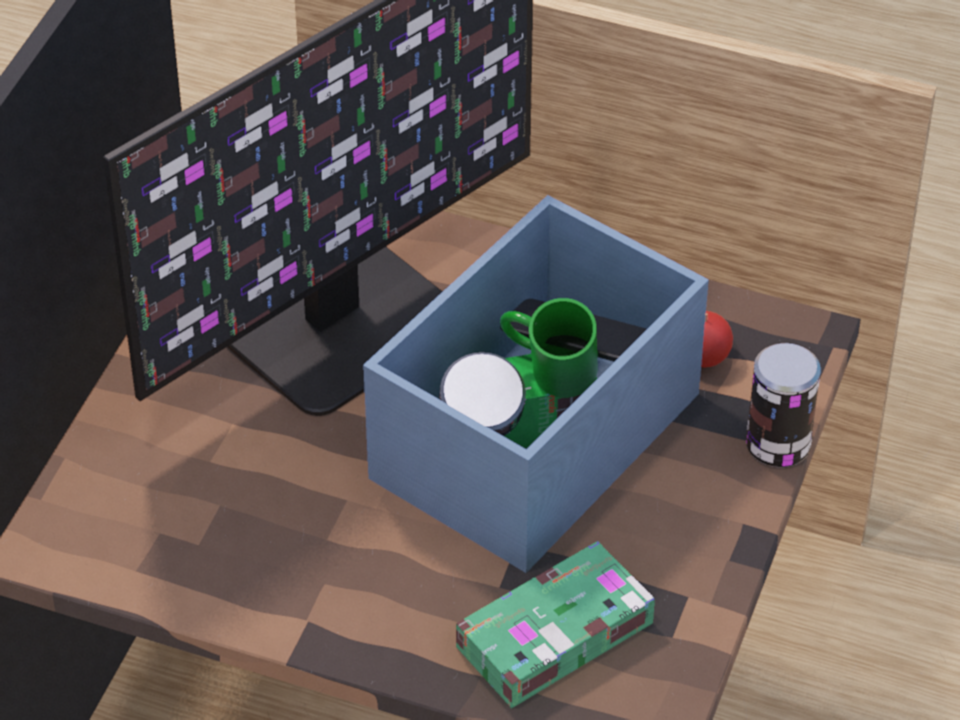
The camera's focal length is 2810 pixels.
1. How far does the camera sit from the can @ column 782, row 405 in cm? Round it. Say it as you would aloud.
Two hundred seventy-nine centimetres
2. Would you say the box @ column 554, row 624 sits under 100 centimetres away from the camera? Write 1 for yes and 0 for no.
0
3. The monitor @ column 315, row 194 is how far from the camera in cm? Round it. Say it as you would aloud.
Two hundred eighty-two centimetres
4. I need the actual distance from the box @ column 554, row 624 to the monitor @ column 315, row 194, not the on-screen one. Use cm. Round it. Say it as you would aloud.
Fifty centimetres
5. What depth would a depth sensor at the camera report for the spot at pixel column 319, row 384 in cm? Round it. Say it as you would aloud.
Two hundred ninety-three centimetres
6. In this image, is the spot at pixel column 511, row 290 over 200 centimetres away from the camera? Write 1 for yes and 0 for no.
1
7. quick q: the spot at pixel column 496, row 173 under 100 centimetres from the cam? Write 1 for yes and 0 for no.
0
